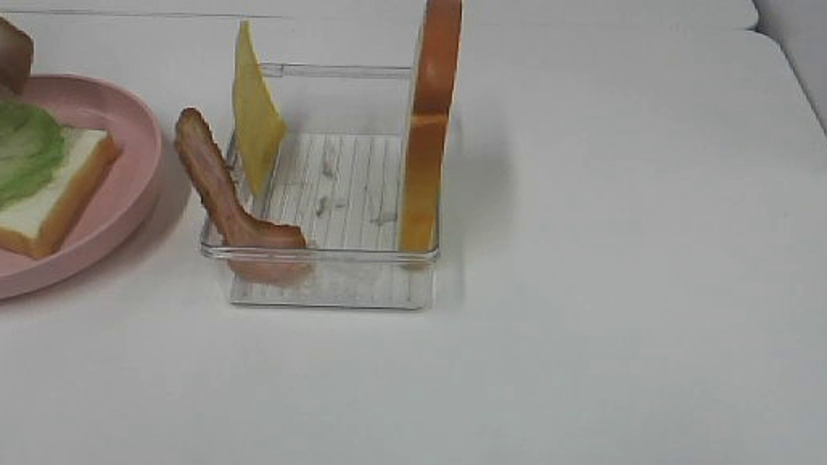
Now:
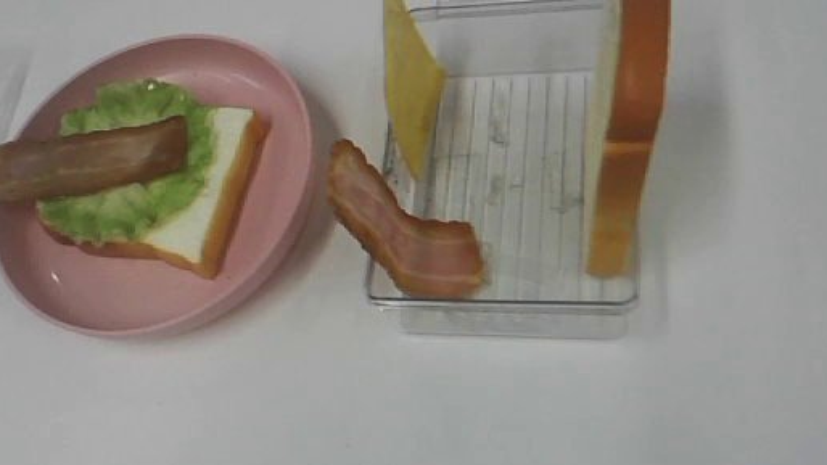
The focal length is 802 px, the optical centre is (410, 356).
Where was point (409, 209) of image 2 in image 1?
[246, 209]
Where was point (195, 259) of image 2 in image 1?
[31, 235]
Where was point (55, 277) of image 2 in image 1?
out of view
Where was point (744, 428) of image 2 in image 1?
[528, 376]
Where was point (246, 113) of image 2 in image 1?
[101, 133]
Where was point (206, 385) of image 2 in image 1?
[26, 346]
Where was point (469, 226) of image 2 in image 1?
[298, 228]
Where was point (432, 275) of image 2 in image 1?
[262, 246]
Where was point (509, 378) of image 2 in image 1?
[328, 341]
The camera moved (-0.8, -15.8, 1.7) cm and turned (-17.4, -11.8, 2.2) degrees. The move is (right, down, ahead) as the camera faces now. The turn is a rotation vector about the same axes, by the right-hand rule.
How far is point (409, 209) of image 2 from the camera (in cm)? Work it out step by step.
In image 1: (246, 209)
Lens distortion: small
Corrected for the turn = (246, 209) rotated by (17.4, 11.8, -2.2) degrees = (395, -56)
Shift in y = -56 - 209 = -265 px
Pixels from centre = -56 - 356 = -412 px
Depth = (focal length * move down - pixels from centre * move ahead) / shift = (802 * (-15.8) - (-412) * 1.7) / (-265) = (-12671.6 - (-700.4)) / (-265) = -11971.2 / (-265) = 45.2 cm
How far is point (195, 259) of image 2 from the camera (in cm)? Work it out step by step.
In image 1: (31, 235)
Lens distortion: small
Corrected for the turn = (31, 235) rotated by (17.4, 11.8, -2.2) degrees = (185, -3)
Shift in y = -3 - 259 = -262 px
Pixels from centre = -3 - 356 = -359 px
Depth = (focal length * move down - pixels from centre * move ahead) / shift = (802 * (-15.8) - (-359) * 1.7) / (-262) = (-12671.6 - (-610.3)) / (-262) = -12061.3 / (-262) = 46.0 cm
